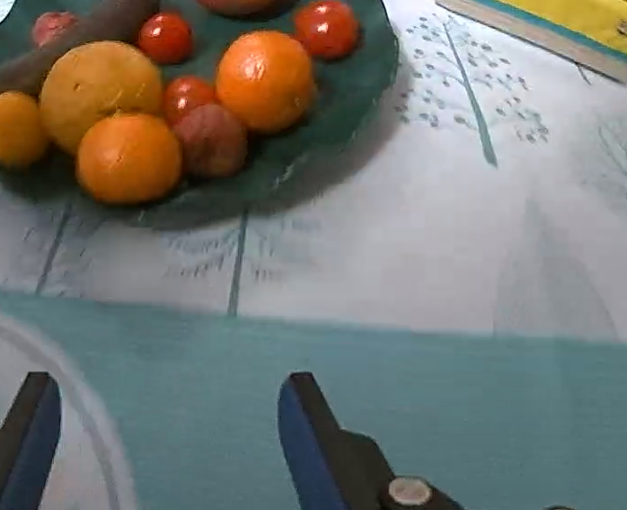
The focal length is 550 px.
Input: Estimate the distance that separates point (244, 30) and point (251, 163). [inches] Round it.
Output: Approximately 5in.
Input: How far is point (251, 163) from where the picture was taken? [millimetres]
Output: The depth is 236mm.
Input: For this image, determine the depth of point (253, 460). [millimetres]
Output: Estimated at 176mm.
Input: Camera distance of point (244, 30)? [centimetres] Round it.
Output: Estimated at 30cm.
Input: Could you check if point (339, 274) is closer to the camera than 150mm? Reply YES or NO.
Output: NO
